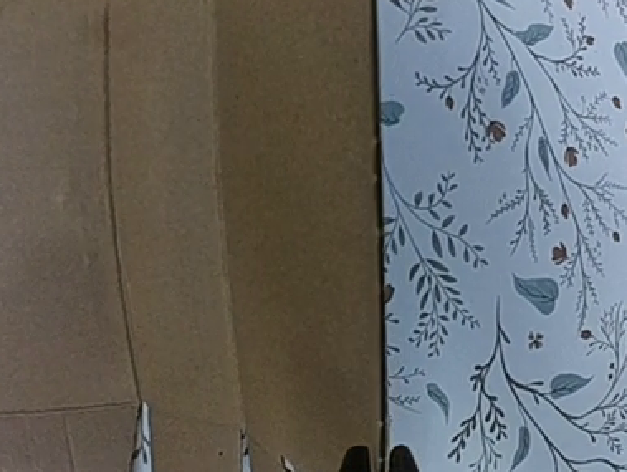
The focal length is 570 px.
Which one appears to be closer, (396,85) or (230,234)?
(230,234)

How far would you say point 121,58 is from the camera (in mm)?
213

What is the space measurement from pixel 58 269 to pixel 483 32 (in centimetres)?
23.8

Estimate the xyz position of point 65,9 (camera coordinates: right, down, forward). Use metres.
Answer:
(-0.105, -0.090, 0.205)

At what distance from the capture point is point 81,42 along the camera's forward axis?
0.686ft

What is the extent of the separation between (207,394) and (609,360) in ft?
0.765

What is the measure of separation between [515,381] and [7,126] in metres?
0.274

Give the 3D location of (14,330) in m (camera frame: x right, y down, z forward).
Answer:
(-0.124, 0.041, 0.211)

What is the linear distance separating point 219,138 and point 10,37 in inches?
3.95

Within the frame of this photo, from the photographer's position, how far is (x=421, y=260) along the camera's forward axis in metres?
0.268

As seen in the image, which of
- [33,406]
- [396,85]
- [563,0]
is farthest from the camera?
[563,0]

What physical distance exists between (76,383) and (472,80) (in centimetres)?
23.7

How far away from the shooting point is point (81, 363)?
0.220m

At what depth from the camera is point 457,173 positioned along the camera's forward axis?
27.3 cm

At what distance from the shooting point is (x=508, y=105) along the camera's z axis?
282mm

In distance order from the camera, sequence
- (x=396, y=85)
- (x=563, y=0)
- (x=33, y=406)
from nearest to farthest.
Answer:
(x=33, y=406)
(x=396, y=85)
(x=563, y=0)

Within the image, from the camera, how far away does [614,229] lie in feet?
0.992

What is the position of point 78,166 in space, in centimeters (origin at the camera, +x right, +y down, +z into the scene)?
(-9.6, -2.6, 21.6)

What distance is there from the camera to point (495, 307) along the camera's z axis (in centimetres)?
28.0

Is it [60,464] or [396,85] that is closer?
[60,464]

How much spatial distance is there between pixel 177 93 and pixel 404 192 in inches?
4.54

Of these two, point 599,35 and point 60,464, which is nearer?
point 60,464

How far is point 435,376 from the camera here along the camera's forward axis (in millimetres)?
271
